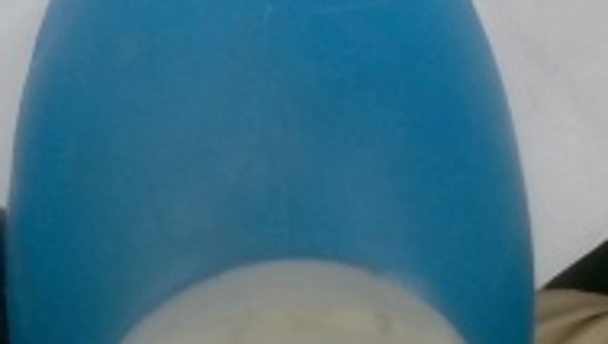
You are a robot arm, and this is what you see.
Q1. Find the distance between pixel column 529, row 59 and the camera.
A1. About 8.8 inches

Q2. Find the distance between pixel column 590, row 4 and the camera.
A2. About 8.8 inches

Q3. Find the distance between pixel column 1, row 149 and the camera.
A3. About 8.1 inches

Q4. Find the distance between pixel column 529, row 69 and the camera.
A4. About 8.8 inches

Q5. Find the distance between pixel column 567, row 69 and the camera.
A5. About 8.9 inches

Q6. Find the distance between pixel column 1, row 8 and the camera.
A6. About 7.7 inches

